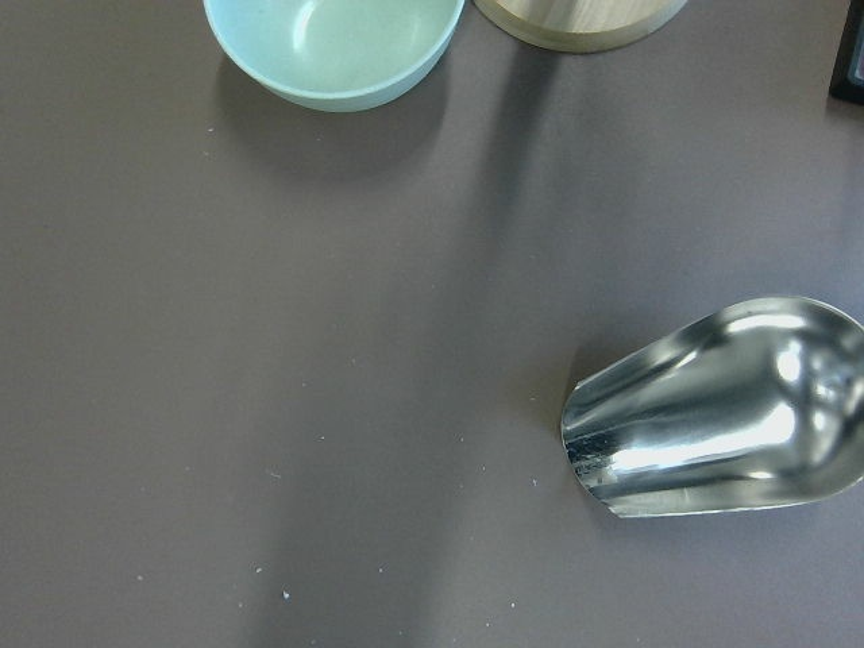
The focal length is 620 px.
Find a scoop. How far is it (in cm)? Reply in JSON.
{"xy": [714, 412], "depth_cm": 30.6}
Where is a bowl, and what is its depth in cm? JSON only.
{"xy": [331, 42], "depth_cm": 35.9}
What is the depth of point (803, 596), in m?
0.313
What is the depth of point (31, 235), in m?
0.359
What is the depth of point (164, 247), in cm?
35.4
